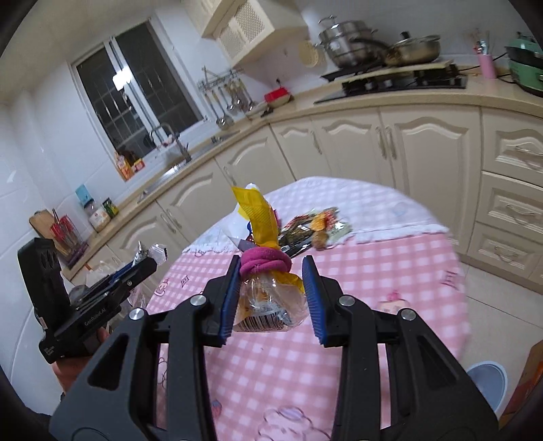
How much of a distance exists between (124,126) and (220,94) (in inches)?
35.83

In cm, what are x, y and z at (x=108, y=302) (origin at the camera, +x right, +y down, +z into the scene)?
(-13.8, 7.7, 12.1)

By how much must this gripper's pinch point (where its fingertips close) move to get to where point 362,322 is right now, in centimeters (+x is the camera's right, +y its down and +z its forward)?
(3.2, 0.5, -6.6)

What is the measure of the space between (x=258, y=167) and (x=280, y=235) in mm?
1037

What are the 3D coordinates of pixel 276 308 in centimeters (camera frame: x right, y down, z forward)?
(0.2, 4.9, 9.6)

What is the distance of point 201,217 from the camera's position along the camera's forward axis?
1227 mm

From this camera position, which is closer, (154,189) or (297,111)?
(297,111)

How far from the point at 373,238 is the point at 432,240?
0.09 m

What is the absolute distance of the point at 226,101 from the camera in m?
1.67

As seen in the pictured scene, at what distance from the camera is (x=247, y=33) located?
1138 millimetres

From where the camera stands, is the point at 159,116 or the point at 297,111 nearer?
the point at 297,111

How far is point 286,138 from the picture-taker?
4.164 ft

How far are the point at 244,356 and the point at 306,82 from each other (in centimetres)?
180.3

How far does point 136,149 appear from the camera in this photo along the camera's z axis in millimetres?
1478

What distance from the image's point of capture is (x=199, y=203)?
1201mm

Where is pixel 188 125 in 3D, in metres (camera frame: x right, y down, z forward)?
(-0.753, -0.749, 1.652)

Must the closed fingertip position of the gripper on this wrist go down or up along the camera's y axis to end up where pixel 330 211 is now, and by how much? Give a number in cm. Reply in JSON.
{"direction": "up", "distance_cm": 3.4}

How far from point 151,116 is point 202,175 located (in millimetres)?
903

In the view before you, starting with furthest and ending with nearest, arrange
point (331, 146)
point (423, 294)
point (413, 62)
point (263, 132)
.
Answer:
point (263, 132) → point (331, 146) → point (413, 62) → point (423, 294)

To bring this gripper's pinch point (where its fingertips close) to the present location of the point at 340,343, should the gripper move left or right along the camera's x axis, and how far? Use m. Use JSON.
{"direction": "right", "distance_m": 0.024}

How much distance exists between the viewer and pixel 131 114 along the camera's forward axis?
1371 millimetres

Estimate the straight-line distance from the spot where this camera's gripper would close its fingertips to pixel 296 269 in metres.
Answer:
0.18

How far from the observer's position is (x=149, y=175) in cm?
150.2

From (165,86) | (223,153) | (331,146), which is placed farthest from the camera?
(165,86)

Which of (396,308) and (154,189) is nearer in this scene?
(396,308)

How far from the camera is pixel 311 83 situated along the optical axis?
146.7 centimetres

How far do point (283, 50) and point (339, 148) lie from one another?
3.745 ft
